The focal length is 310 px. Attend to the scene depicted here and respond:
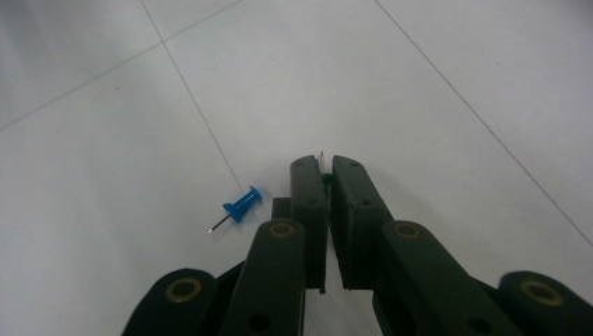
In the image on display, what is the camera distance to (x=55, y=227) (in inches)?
4.69

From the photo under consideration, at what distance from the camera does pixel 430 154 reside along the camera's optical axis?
0.116 metres

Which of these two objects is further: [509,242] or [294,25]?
[294,25]

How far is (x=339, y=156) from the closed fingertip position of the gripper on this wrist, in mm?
13

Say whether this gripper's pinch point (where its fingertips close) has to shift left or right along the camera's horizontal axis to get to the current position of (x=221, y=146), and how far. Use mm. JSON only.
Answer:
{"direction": "left", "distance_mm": 39}

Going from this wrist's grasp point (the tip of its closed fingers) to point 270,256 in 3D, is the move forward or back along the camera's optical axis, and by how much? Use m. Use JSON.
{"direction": "back", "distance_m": 0.054}

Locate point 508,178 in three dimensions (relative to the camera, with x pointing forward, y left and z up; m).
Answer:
(0.111, -0.078, -0.004)

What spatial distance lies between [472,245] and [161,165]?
0.396 feet

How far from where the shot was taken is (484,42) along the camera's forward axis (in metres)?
0.127

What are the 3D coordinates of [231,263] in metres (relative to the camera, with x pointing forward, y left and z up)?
(0.110, 0.023, -0.035)

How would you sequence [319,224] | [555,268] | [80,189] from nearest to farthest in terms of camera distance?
[319,224] → [555,268] → [80,189]

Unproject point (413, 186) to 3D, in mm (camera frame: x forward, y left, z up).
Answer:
(113, -44, -7)

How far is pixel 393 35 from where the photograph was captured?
0.432ft

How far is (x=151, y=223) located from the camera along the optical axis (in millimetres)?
116

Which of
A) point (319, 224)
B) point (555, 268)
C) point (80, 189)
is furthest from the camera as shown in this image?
point (80, 189)

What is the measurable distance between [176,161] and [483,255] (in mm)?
119

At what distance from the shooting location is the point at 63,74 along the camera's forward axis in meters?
0.140

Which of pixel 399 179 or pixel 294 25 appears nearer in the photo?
pixel 399 179

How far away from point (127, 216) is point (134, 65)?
0.069m

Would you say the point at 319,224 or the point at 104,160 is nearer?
the point at 319,224

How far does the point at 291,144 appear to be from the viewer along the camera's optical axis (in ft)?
0.399

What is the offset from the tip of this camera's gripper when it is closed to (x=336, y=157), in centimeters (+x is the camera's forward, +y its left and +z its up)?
(-0.3, -0.6, 1.0)

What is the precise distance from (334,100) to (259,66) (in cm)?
3.7

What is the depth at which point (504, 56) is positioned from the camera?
4.92 inches

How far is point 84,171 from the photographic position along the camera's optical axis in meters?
0.125

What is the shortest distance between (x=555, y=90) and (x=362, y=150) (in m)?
0.080

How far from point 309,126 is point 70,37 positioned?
12.5 centimetres
